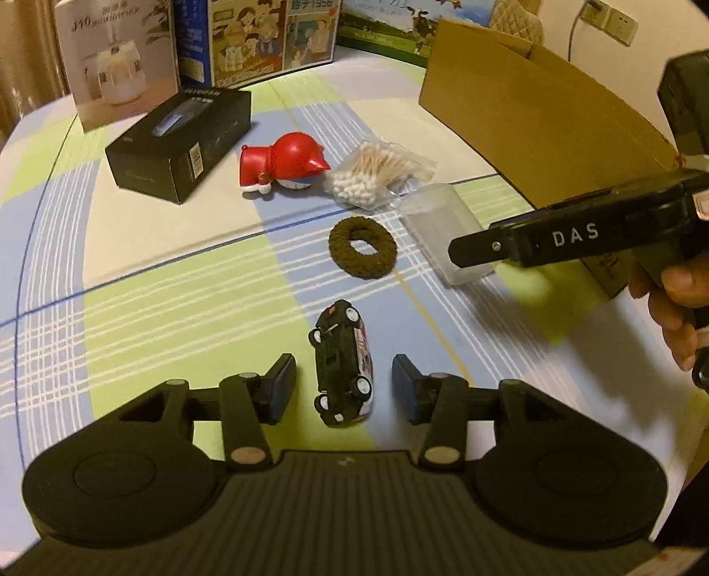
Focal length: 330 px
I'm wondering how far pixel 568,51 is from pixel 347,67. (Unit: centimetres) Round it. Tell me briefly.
74 cm
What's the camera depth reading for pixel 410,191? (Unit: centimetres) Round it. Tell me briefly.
The camera is 28 cm from pixel 410,191.
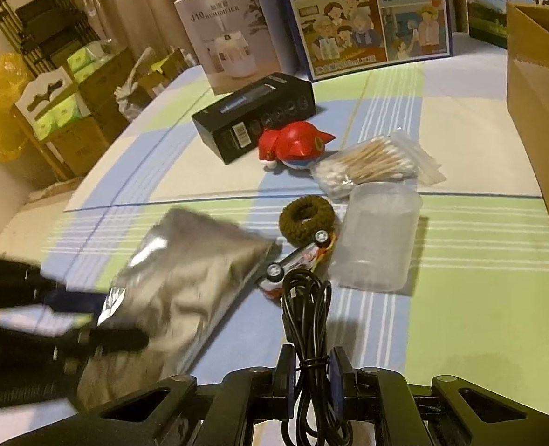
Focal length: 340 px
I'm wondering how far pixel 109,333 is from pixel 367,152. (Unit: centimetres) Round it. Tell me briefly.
25 cm
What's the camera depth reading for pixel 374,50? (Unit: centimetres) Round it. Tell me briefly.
The camera is 45 cm from pixel 374,50.
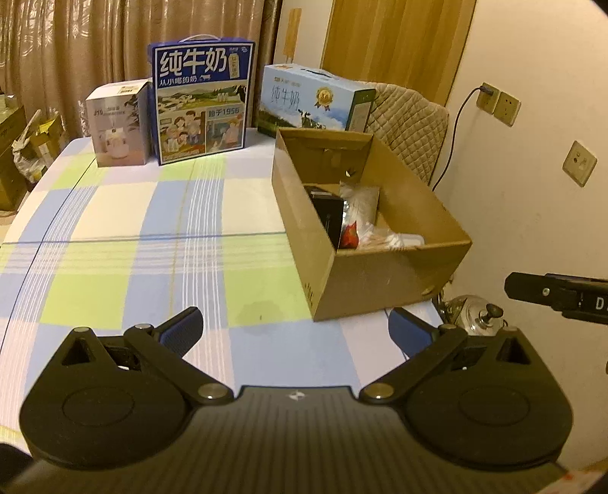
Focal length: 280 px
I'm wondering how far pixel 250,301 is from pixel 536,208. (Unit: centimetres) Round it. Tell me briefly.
79 cm
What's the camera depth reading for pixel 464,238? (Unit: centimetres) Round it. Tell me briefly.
The camera is 35 cm from pixel 464,238.
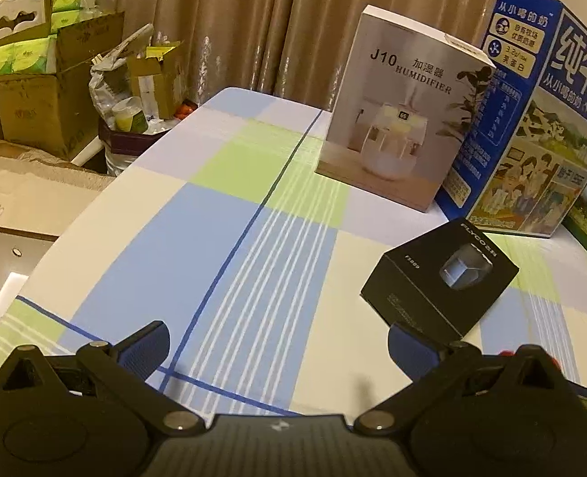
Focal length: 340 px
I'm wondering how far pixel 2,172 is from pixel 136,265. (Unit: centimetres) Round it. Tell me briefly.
81 cm
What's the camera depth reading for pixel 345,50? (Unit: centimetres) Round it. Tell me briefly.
The camera is 116 cm from pixel 345,50.
